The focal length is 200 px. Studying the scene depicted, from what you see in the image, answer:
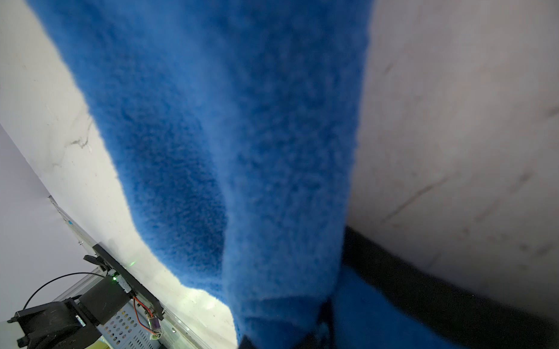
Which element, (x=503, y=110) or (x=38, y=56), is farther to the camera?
(x=38, y=56)

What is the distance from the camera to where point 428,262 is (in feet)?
0.206

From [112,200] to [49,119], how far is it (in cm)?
8.7

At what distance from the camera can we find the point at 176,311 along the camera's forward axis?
292mm

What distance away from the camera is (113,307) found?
35.4 cm

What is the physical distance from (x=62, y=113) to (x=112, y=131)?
16.5 cm

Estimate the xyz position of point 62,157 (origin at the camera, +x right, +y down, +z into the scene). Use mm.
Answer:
(-253, -18, 230)

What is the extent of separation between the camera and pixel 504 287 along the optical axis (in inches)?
2.14

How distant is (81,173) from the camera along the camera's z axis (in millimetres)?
220

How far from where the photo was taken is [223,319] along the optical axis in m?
0.195

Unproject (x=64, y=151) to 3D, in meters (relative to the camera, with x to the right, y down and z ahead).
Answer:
(-0.232, -0.023, 0.213)

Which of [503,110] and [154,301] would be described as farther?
[154,301]

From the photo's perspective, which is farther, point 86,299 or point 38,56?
point 86,299

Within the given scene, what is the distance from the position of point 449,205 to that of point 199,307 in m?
0.250

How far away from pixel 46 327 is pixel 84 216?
151mm

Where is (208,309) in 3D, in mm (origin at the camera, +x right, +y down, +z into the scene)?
(-73, 129, 205)

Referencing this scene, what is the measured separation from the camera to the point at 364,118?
0.179ft

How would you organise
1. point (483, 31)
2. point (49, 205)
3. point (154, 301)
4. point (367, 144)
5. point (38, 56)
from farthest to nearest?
1. point (49, 205)
2. point (154, 301)
3. point (38, 56)
4. point (367, 144)
5. point (483, 31)

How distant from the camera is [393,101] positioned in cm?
4.9

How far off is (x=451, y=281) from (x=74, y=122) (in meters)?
0.249

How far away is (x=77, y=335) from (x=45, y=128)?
0.303m

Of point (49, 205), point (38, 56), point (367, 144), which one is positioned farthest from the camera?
point (49, 205)

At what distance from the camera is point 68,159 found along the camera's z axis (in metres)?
0.220
